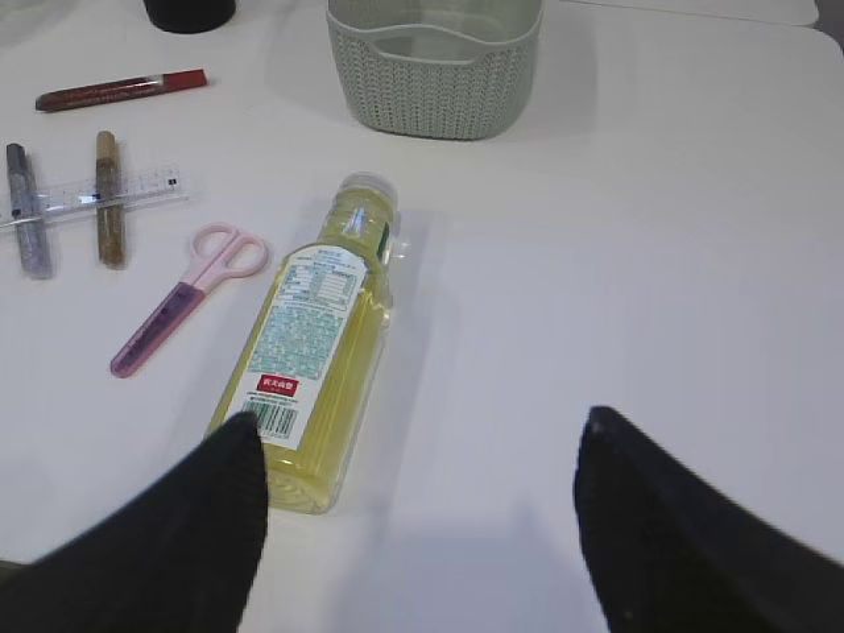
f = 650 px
To center the gripper on the yellow bottle at pixel column 318, row 343, go left or right?
left
Looking through the gripper camera, what's the vertical distance between the gripper's aim line and the green woven basket at pixel column 435, row 67 (centimeters)?
up 3.0
Robot self-check: advance 90 cm in gripper direction; still short of the green woven basket at pixel column 435, row 67? (Y/N)
N
How much lateral travel brings the tool tip in line with the green woven basket at pixel column 435, row 67 (centimeters)?
right 1.9
What's the z-distance of the yellow bottle at pixel column 318, row 343 from the camera (centimeters)?
31.7
